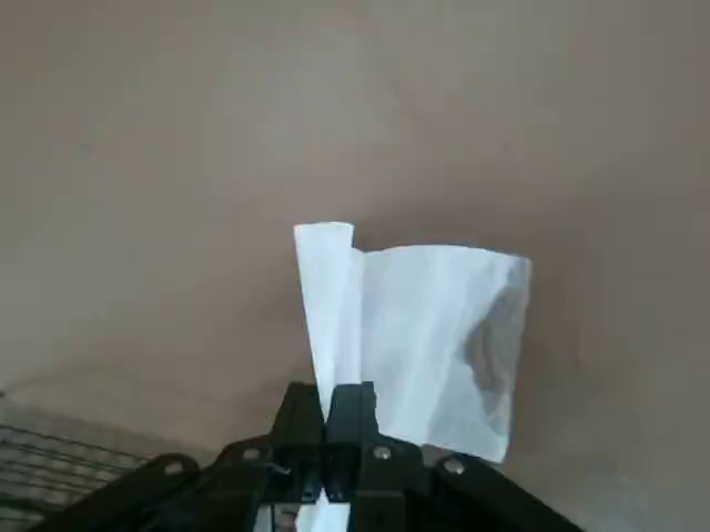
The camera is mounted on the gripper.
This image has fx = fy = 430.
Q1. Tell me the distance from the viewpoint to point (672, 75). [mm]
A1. 186 millimetres

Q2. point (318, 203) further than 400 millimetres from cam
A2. Nope

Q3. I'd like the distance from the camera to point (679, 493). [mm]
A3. 228 millimetres

